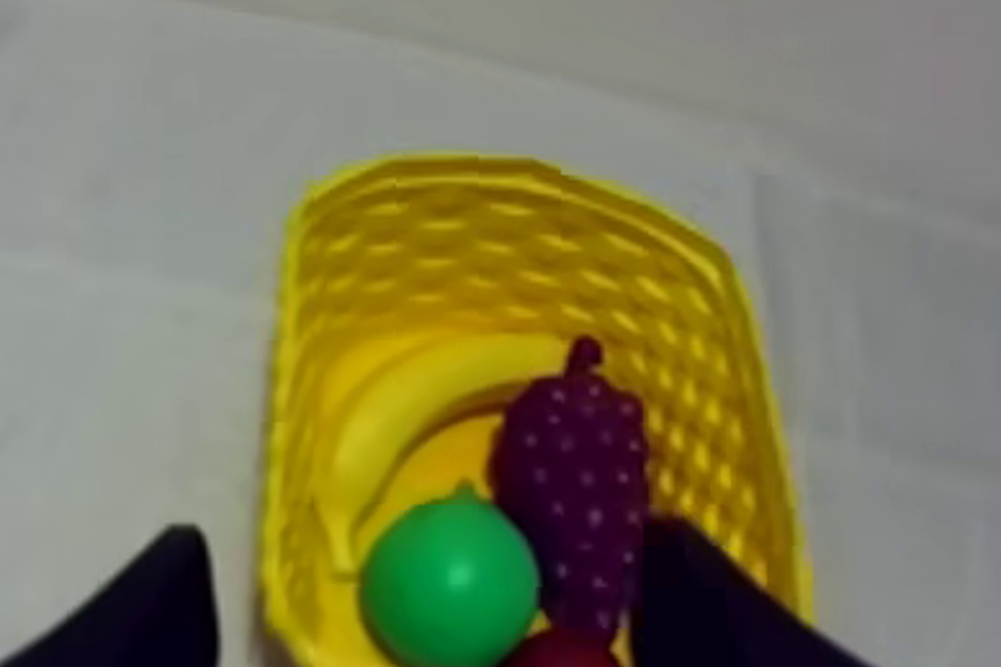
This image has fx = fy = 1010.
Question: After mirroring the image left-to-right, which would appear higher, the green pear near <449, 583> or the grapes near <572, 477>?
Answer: the grapes

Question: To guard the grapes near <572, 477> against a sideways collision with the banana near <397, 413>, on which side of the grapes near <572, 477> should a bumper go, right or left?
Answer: left

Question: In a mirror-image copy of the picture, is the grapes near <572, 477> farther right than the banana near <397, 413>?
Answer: no

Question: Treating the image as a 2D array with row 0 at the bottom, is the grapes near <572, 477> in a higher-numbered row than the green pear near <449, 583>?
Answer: yes

